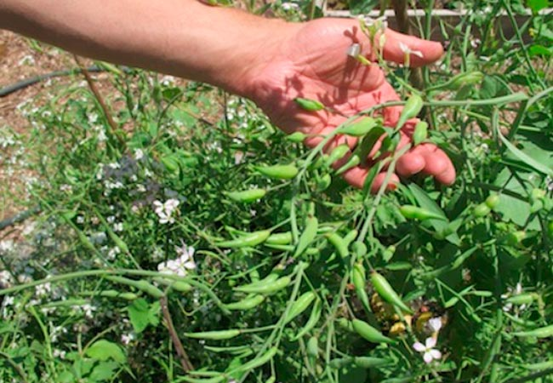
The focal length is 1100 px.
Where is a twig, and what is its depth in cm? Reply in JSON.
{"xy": [99, 99], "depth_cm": 120.0}
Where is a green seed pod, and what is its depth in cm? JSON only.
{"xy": [138, 285], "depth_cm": 82.2}
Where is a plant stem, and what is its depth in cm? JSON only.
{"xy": [175, 336], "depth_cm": 91.4}
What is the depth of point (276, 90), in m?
1.028
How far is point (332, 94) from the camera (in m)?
1.047
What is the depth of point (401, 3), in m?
0.953
